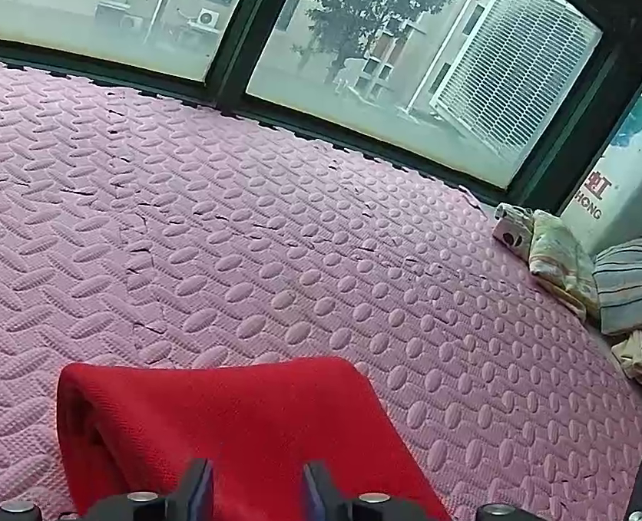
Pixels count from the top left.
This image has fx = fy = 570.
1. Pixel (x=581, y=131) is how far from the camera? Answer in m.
Pixel (x=581, y=131) sits about 0.978 metres away.
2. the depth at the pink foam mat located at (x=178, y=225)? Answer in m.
About 0.465 metres from the camera.
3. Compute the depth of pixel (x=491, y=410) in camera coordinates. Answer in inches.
That's 17.8 inches.
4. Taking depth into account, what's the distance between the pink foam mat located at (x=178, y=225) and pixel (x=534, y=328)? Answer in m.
I'd say 0.422 metres.
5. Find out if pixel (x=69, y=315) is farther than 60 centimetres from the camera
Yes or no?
No
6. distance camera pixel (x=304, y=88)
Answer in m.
Around 0.827 metres.
